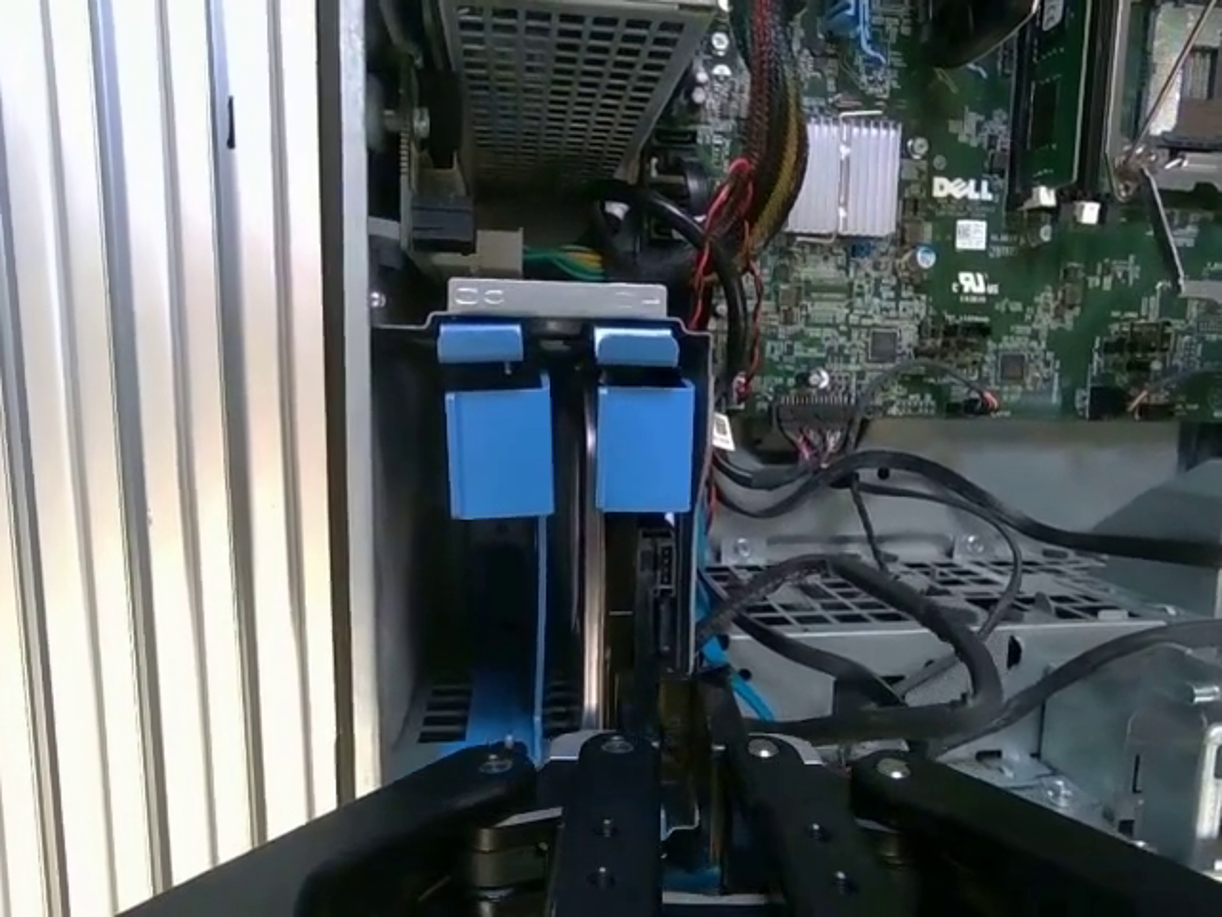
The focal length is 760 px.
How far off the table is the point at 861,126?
about 0.9 inches

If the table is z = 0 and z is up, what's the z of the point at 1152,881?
about 9.4 inches

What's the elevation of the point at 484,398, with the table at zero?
about 5.8 inches

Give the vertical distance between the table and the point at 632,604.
about 5.6 inches

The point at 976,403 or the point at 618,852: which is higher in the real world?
the point at 618,852

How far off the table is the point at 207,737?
about 0.0 inches

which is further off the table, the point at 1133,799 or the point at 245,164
the point at 1133,799

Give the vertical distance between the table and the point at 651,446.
about 5.9 inches

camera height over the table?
about 11.9 inches

